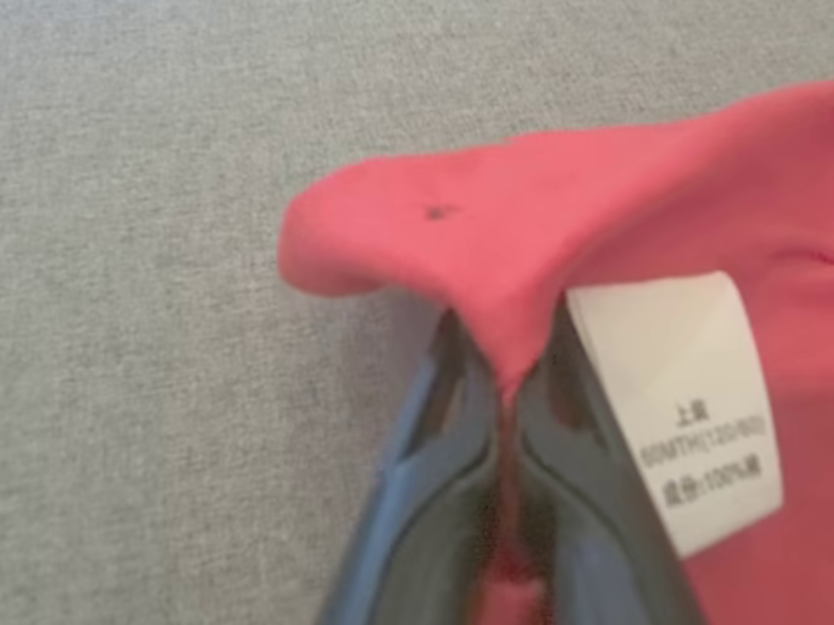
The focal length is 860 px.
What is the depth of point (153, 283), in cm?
18.9
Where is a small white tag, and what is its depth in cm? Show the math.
Position in the image: (662, 327)
Opposite edges: (646, 283), (748, 524)
Size in pixels = sqrt((748 - 646)^2 + (524 - 283)^2) = 262 px
Physical size ≈ 3.1 cm
Depth = focal length * physical size / size in pixels = 860 * 3.1 / 262 = 10.2 cm
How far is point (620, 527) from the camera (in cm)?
7.2
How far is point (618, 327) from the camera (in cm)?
10.2
